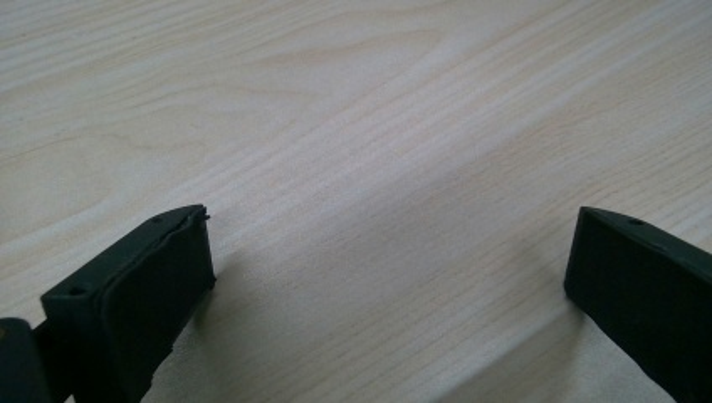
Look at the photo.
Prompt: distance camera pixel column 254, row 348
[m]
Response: 0.090 m

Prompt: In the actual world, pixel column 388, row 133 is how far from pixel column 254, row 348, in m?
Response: 0.074 m

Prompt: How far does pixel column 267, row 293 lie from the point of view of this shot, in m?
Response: 0.096 m

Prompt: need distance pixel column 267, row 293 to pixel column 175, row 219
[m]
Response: 0.032 m

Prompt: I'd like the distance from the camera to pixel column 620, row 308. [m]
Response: 0.071 m

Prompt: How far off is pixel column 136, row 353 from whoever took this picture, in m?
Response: 0.061 m

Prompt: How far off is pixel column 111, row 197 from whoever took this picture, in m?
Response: 0.109 m

